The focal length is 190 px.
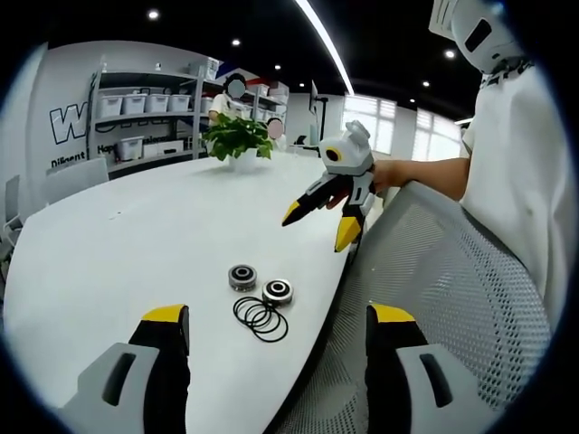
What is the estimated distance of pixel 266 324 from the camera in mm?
209

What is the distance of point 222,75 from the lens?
2.795 m

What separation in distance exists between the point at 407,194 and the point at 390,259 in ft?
0.468

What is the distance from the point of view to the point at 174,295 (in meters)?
0.222

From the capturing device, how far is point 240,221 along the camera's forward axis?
0.445m

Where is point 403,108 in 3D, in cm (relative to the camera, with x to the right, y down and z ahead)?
(354.2, -336.2, 426.0)

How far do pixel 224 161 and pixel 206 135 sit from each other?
0.408 metres

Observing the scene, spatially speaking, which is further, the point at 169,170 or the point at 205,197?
the point at 169,170

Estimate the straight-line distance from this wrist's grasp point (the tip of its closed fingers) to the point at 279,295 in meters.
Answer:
0.126

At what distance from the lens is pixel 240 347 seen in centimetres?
17.4

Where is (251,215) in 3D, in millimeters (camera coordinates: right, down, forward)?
(-89, -11, 483)

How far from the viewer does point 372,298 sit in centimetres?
21.0

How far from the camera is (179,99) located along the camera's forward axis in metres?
1.750

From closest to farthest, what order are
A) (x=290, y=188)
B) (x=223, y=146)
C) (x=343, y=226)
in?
(x=343, y=226), (x=290, y=188), (x=223, y=146)

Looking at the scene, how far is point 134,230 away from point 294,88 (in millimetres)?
6340

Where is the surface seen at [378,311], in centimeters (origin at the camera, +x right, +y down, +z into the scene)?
(5.4, 5.4, 9.3)

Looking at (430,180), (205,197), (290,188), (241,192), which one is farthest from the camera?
(290,188)

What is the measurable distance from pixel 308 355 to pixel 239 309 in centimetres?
10.5

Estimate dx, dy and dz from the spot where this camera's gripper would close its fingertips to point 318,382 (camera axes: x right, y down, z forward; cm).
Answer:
(3.2, 11.7, 3.2)

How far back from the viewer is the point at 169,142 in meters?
2.075

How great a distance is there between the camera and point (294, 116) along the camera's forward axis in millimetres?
5479

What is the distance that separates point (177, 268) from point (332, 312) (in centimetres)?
25.8

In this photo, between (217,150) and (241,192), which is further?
(217,150)

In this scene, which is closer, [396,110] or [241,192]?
[241,192]

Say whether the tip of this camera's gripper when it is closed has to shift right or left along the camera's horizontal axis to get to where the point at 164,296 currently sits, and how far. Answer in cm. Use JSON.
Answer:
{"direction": "left", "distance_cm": 17.6}

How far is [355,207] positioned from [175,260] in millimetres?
302

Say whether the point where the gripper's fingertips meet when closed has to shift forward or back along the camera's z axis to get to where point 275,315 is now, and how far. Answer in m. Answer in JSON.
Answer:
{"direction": "forward", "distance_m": 0.107}
